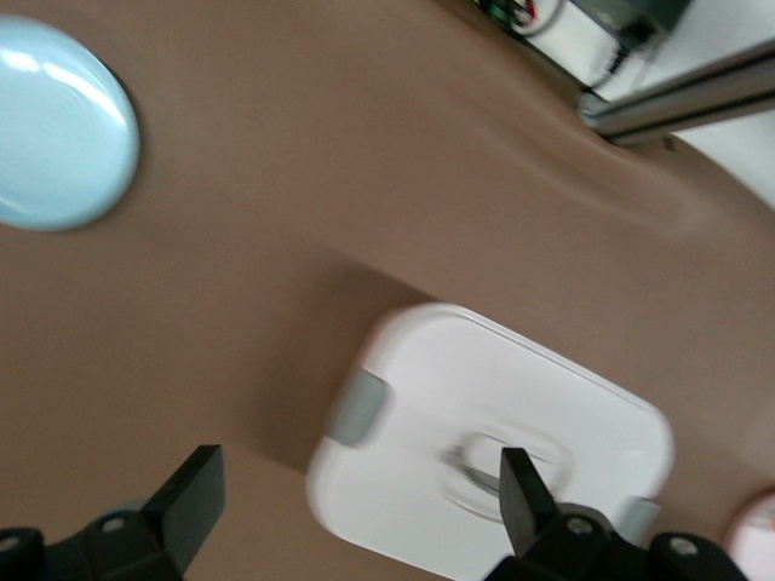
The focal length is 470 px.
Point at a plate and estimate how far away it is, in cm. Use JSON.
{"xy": [68, 124], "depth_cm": 45.7}
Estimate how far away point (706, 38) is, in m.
0.568
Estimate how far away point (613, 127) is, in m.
0.523
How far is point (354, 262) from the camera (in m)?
0.533
